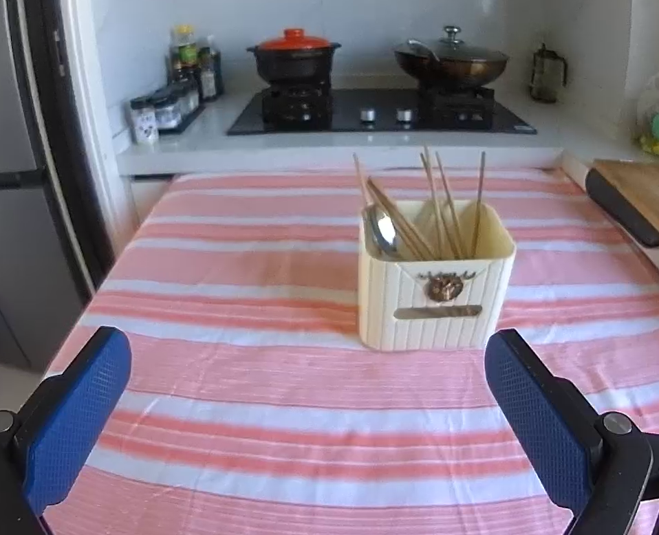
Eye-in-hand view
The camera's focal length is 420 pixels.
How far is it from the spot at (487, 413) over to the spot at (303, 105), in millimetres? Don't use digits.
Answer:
eight hundred seventy-four millimetres
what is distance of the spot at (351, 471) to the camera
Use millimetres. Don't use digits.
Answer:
three hundred fifty millimetres
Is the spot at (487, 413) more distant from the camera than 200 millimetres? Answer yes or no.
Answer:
yes
